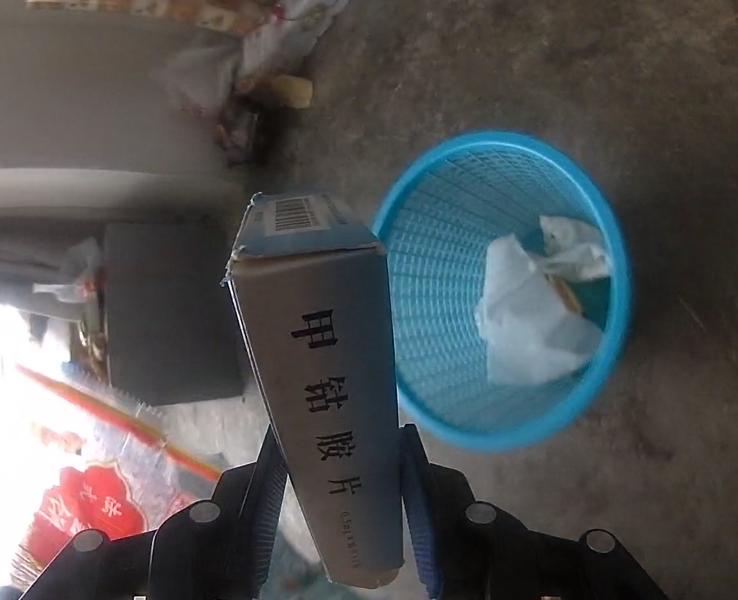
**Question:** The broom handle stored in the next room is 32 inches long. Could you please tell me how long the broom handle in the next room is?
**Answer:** The broom handle is 32 inches long.

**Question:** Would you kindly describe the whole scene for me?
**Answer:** A black two-fingered gripper holds up a cardboard box with Chinese writing above a bare, dull floor. Beside it is a blue plastic basket with crumpled white paper or tissue inside. Bags and other clutter lie around the left side, where bright light comes in at the lower corner.

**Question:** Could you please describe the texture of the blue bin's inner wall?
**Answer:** The inner wall has a woven-looking grid of small openings.

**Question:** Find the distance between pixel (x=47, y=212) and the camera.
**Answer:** Around 1.003 m.

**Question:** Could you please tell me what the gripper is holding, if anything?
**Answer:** A small medicine box

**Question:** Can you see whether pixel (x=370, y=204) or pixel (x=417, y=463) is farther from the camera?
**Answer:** Pixel (x=370, y=204).

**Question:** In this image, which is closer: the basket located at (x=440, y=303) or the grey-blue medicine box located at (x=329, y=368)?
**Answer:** The grey-blue medicine box.

